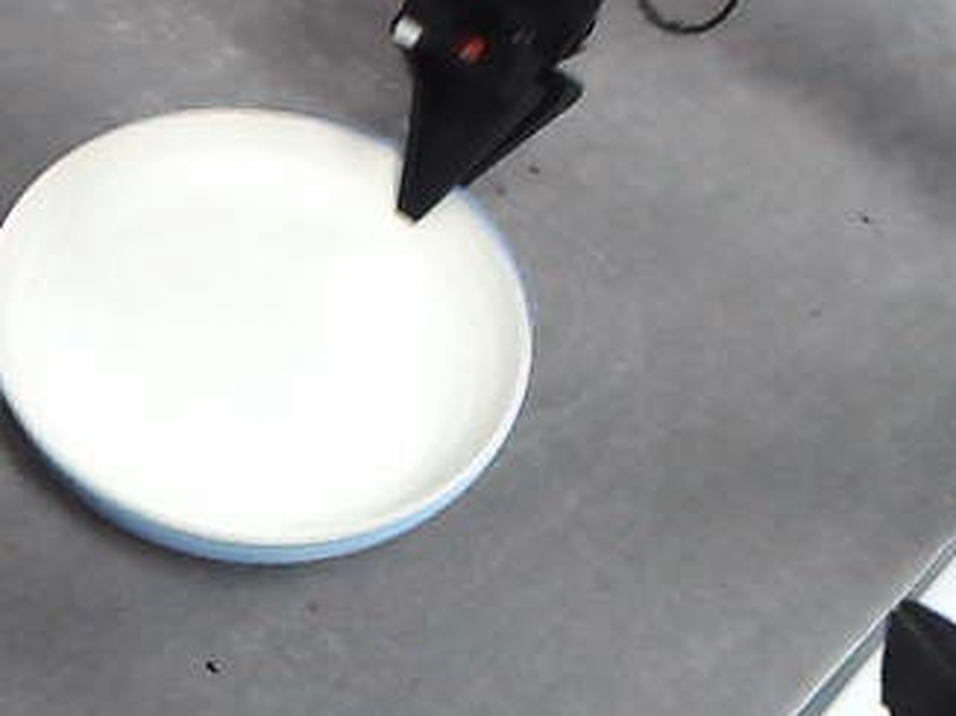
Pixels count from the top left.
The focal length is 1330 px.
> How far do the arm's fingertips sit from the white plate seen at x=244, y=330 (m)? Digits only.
0.427
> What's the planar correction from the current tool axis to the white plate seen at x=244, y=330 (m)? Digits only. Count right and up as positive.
(-0.064, -0.121)
